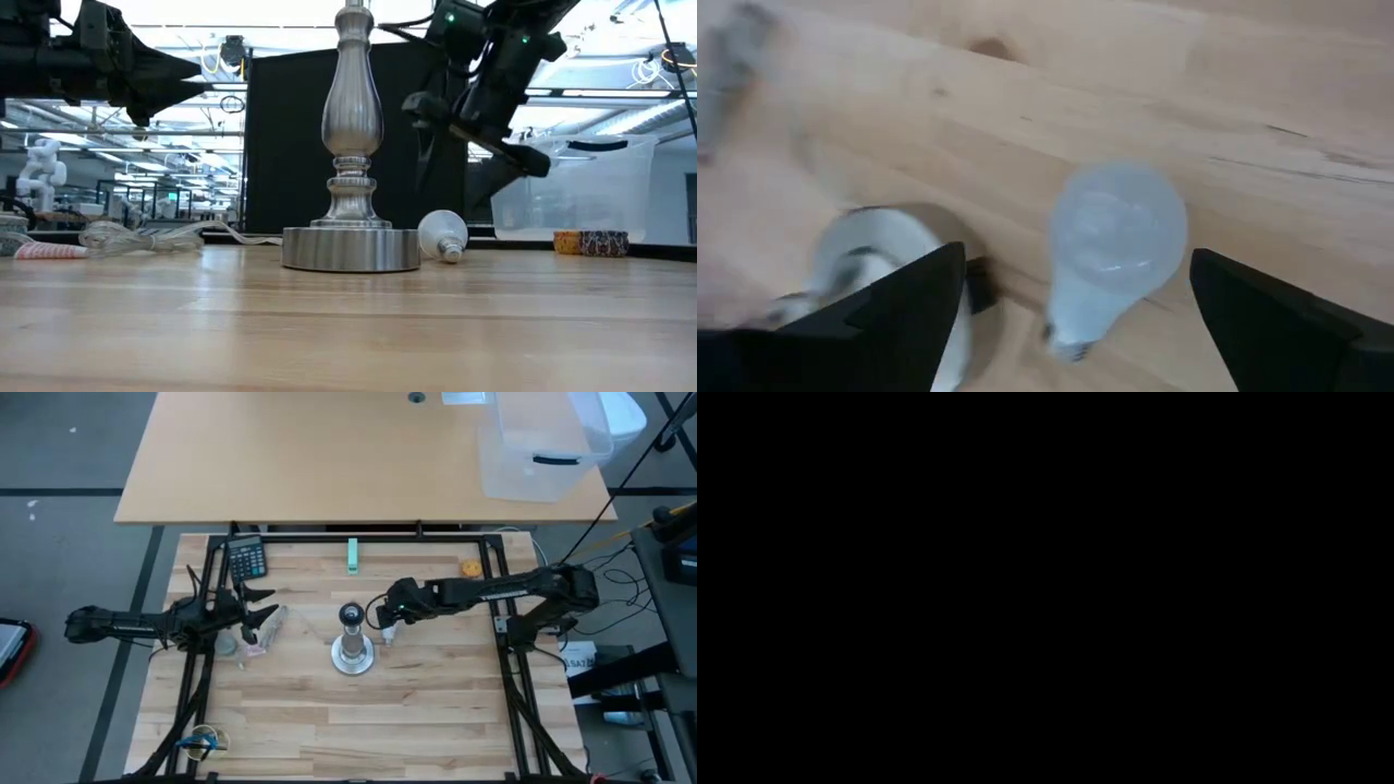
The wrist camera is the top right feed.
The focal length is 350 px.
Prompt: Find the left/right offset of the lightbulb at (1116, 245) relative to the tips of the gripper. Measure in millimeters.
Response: Close to 16 millimeters right.

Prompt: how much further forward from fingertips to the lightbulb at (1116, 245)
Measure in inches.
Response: 1 inch forward.

